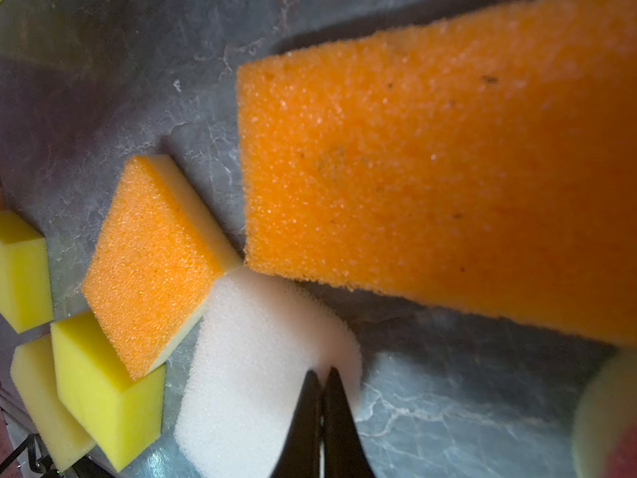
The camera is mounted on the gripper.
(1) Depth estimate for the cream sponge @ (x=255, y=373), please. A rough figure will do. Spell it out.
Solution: one hundred nine millimetres
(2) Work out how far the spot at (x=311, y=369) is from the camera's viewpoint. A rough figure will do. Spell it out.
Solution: ninety-four millimetres
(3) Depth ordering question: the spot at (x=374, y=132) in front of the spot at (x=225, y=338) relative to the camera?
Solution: yes
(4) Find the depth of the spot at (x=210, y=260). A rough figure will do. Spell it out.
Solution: one hundred eighteen millimetres
